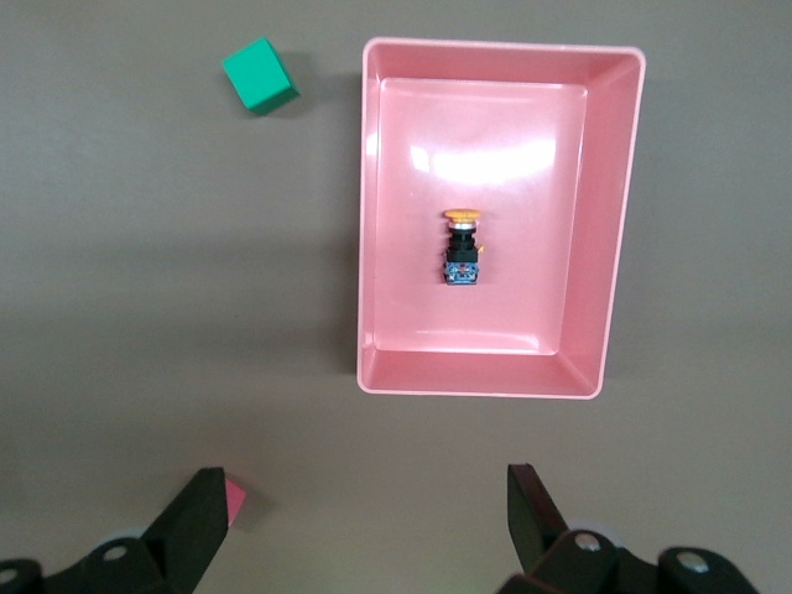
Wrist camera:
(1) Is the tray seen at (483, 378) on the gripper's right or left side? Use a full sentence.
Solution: Relative to the gripper, the tray is on the right.
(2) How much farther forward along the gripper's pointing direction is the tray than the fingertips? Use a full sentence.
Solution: Along where the gripper points, the separation between its tips and the tray is 0.335 metres.
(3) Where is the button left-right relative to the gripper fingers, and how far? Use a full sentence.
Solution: Measured left/right from the fingertips, the button sits 0.080 metres right.
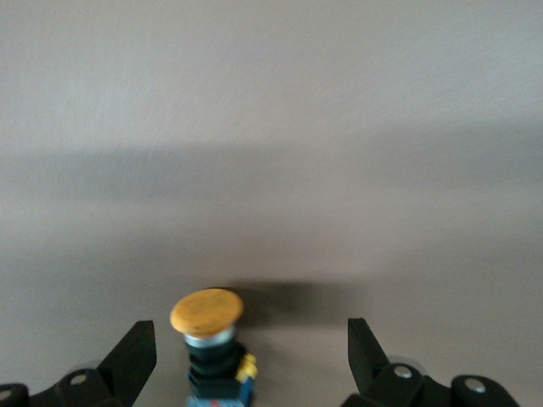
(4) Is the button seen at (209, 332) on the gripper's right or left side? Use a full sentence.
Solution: Relative to the gripper, the button seen at (209, 332) is on the left.
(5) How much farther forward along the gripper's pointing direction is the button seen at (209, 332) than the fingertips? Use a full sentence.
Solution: Along where the gripper points, the separation between its tips and the button seen at (209, 332) is 0.009 metres.
